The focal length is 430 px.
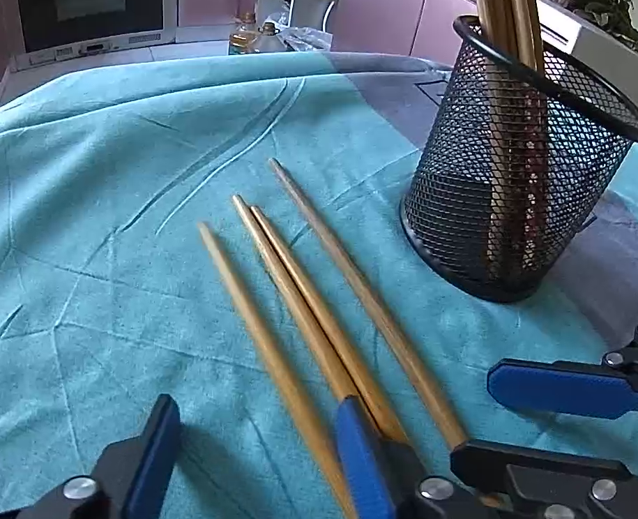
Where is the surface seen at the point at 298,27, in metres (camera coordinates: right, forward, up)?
(-0.052, 1.540, 0.924)

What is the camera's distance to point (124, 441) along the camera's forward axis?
8.6 centimetres

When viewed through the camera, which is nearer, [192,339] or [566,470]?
[566,470]

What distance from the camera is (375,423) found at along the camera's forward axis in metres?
0.12

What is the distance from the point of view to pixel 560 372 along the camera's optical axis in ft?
0.41

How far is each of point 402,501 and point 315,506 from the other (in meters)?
0.04

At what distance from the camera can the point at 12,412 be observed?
100mm

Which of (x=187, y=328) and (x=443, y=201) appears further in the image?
(x=443, y=201)

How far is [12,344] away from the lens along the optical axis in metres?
0.12

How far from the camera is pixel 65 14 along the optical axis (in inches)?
63.81

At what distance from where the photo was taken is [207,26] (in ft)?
6.70

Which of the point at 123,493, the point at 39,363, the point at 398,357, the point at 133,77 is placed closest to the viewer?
the point at 123,493

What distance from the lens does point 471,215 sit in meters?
0.16

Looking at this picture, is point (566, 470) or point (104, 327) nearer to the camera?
point (566, 470)

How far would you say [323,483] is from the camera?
0.11 meters

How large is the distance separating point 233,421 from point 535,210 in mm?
127

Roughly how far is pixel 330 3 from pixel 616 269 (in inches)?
59.39

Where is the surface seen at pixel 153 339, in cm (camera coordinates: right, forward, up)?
(-5.3, 13.0, -2.5)

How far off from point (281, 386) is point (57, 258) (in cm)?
9.8

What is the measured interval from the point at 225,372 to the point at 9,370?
73 mm

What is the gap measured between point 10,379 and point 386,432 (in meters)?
0.12

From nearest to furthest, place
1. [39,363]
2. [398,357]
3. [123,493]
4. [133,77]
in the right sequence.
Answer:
[123,493]
[39,363]
[398,357]
[133,77]

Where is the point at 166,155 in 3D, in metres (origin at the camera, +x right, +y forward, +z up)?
(-0.071, 0.192, 0.051)
